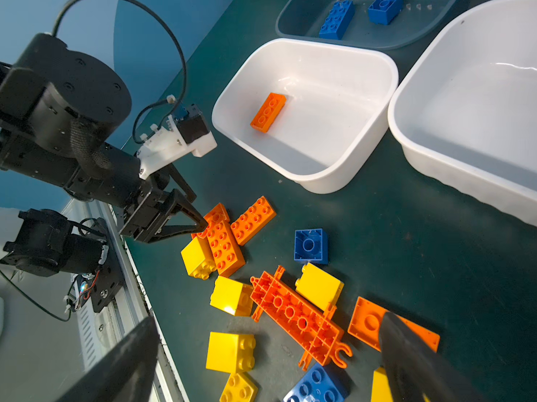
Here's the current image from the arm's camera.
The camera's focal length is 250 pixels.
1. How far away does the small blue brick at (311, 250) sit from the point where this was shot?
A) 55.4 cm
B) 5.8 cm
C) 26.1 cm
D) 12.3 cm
C
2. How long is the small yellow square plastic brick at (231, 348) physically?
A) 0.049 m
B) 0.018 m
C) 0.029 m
A
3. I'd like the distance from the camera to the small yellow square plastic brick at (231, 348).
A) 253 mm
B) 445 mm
A
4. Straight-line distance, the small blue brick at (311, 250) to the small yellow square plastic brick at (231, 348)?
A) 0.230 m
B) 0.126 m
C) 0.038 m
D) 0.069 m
B
